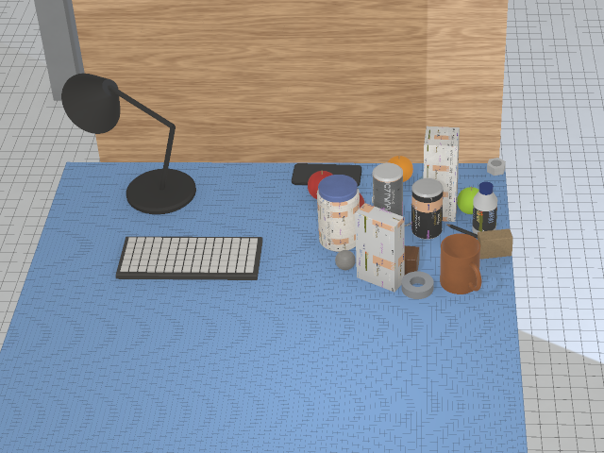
The depth of the bottle @ x=484, y=209 is 2.8 metres.
From the lens, the can @ x=427, y=209 is about 2.8 metres away.
The estimated depth of the keyboard @ x=190, y=258 from the camera is 2.9 metres.
